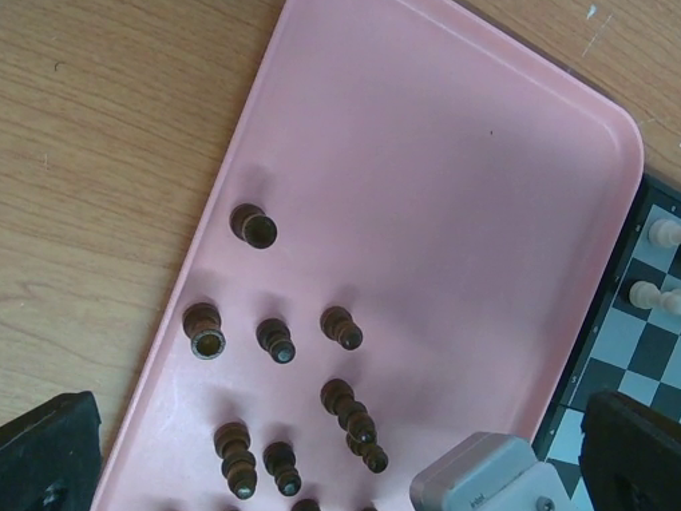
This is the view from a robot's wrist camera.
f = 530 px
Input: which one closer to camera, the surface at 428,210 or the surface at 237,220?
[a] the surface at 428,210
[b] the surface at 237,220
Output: b
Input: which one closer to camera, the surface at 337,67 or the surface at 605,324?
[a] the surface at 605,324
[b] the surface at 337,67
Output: b
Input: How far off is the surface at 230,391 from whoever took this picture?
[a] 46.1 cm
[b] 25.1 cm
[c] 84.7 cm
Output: b
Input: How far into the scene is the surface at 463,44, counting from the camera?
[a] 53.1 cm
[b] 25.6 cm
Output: b
